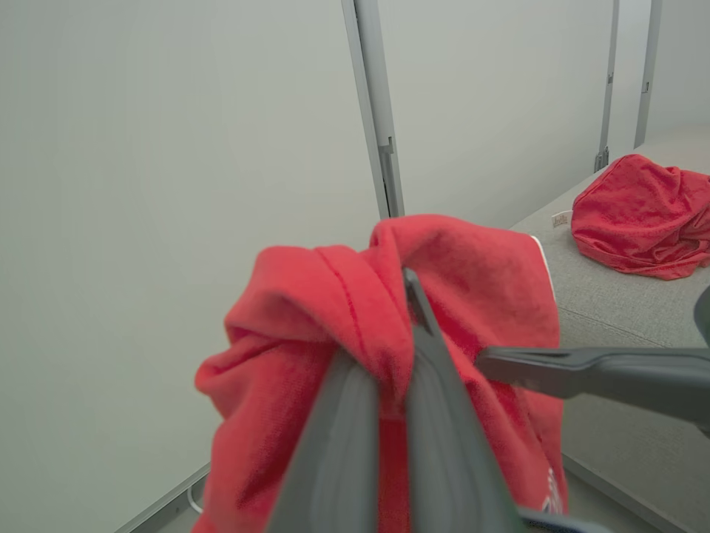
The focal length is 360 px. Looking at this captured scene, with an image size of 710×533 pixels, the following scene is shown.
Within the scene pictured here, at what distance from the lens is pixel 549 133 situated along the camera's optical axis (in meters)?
1.09

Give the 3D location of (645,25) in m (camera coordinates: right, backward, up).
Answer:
(0.995, -1.071, 0.834)

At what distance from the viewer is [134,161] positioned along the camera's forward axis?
494 mm

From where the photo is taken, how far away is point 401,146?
755mm

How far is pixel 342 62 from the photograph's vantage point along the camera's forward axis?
622 millimetres

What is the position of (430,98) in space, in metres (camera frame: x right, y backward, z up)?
(0.165, -0.761, 0.366)

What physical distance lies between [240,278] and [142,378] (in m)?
0.20

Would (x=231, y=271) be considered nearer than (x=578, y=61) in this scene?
Yes

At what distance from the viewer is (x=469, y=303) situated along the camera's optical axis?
0.415 feet

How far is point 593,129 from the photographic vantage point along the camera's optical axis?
4.153 feet

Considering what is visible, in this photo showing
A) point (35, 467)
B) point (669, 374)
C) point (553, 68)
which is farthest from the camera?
point (553, 68)

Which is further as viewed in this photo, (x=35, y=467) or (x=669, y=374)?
(x=35, y=467)

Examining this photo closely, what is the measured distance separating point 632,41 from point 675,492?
4.791 ft

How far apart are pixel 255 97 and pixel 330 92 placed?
13.5cm

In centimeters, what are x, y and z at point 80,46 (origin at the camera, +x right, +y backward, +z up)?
(-31.3, -42.8, 25.2)

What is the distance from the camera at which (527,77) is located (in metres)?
0.94

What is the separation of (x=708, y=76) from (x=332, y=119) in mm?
1210

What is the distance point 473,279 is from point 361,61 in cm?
64.0

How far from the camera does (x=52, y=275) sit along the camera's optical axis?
0.48m

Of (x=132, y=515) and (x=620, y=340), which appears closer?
(x=620, y=340)

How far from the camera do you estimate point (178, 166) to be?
52.6cm

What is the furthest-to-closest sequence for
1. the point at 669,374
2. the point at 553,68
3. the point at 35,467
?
the point at 553,68 → the point at 35,467 → the point at 669,374

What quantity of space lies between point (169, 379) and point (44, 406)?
0.15 m
